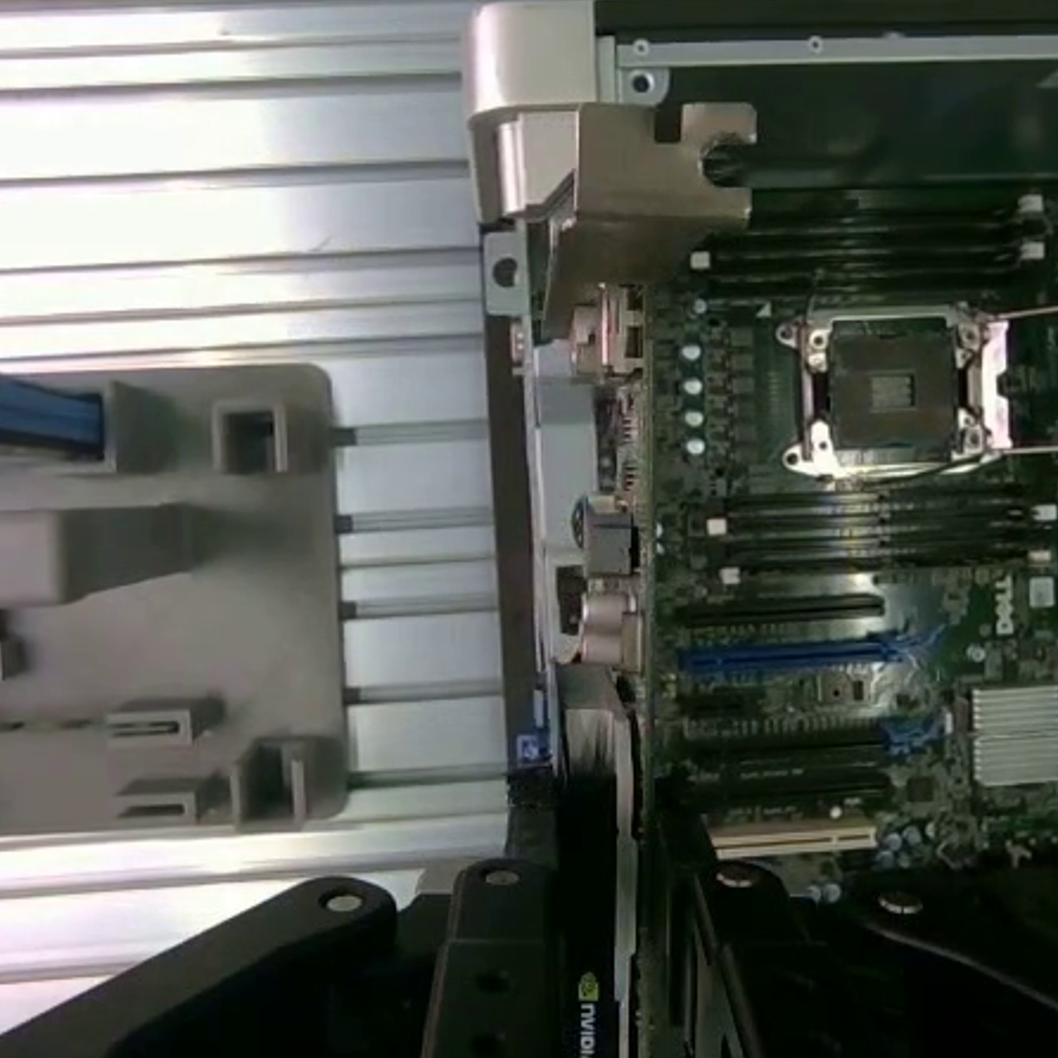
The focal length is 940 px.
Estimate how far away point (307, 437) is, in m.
0.42
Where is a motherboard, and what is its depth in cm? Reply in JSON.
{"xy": [902, 456], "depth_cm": 41.9}
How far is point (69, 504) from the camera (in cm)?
41.6
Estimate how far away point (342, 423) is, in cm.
42.9
